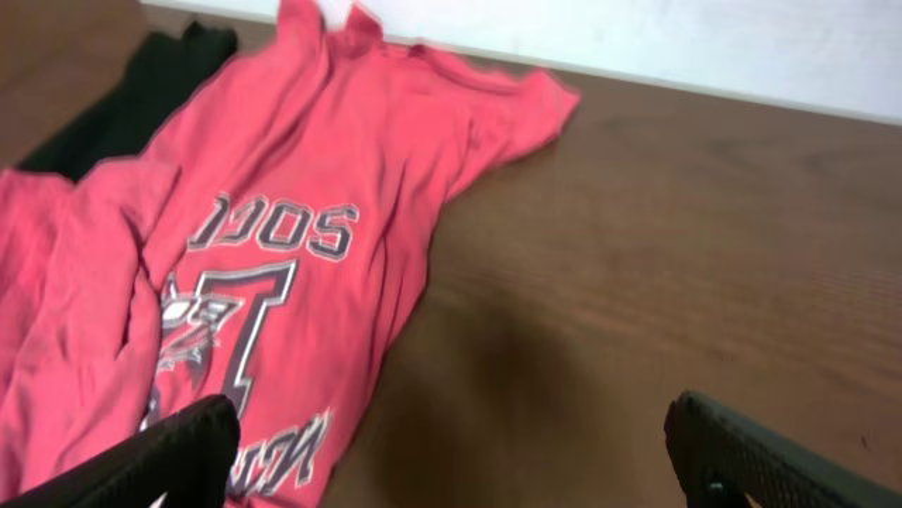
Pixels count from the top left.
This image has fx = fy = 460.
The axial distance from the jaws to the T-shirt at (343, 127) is 342 millimetres.
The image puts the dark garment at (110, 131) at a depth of 392 millimetres.
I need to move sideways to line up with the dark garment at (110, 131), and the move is 298 millimetres to the left.
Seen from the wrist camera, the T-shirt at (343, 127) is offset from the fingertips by 99 millimetres to the left.
